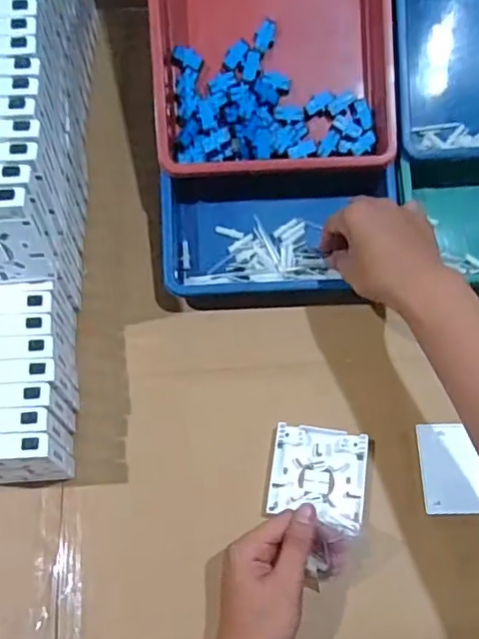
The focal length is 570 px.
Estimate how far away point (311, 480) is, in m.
0.522
